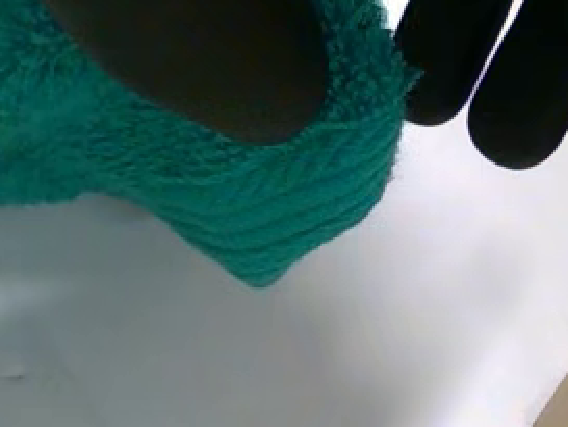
Work out whether pixel 404,240 or pixel 107,417 is the more distant one. Reply in plain English. -> My answer is pixel 404,240.
How far is pixel 431,55 from me, looking through this camera? Reply in plain English. -> 13.1 cm, roughly.
Pixel 82,388 is less than 7 cm from camera, true? Reply YES or NO. -> NO
Depth reading at pixel 315,334? Reply in plain English. -> About 22.4 cm from the camera.
Work out how far pixel 107,417 is from pixel 146,323. Reply in plain English. -> Close to 2.6 cm.
